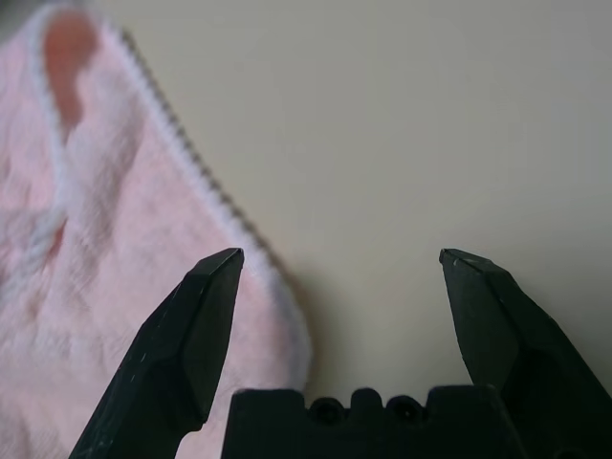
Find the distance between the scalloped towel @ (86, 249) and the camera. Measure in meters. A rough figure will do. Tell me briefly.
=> The camera is separated from the scalloped towel @ (86, 249) by 0.19 meters.
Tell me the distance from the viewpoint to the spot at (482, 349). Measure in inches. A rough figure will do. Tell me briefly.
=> The estimated depth of the spot at (482, 349) from the camera is 4 inches.
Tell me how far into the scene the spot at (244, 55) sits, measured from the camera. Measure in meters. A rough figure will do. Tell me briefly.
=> Measured from the camera, the spot at (244, 55) is 0.21 meters away.
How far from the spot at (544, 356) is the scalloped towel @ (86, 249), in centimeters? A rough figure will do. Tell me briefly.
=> As the crow flies, the scalloped towel @ (86, 249) to the spot at (544, 356) is 20 centimeters.
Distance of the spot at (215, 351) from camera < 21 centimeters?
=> yes
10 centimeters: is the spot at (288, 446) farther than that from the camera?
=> no
